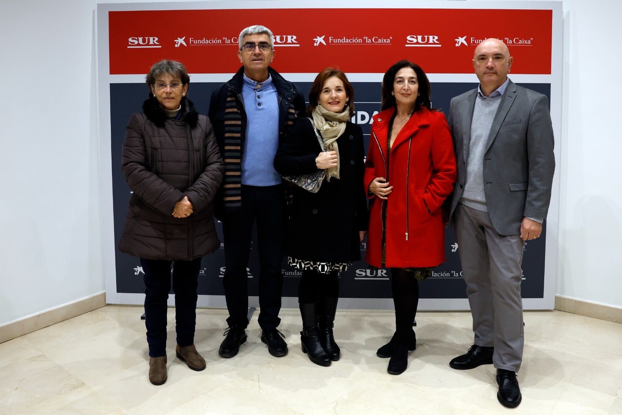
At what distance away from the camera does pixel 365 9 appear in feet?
11.6

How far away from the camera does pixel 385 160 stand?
258 centimetres

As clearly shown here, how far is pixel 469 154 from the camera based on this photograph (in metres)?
2.55

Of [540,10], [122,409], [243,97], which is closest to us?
[122,409]

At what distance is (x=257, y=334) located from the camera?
3252mm

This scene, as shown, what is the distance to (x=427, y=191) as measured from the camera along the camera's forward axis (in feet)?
8.29

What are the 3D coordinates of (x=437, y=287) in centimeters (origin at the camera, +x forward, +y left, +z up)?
(371, -102, -64)

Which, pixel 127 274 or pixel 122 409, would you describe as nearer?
pixel 122 409

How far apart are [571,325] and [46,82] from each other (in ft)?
14.0

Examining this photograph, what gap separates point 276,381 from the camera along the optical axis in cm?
259

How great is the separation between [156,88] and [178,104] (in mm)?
139

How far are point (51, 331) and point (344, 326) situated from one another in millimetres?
2115

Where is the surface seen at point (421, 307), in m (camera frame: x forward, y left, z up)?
(3.73, -0.89, -0.80)

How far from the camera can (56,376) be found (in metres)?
2.66

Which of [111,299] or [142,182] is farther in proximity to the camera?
[111,299]

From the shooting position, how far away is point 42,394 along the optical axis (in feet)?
8.09

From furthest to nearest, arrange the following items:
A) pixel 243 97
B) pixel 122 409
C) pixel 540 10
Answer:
pixel 540 10 > pixel 243 97 > pixel 122 409

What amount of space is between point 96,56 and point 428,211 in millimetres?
2924

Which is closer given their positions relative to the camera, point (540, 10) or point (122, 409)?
point (122, 409)

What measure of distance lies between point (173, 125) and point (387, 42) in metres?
1.87

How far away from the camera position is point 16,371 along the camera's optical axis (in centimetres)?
273

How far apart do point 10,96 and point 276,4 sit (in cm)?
200

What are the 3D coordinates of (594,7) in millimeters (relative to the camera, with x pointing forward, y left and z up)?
(3492, -2136, 1505)
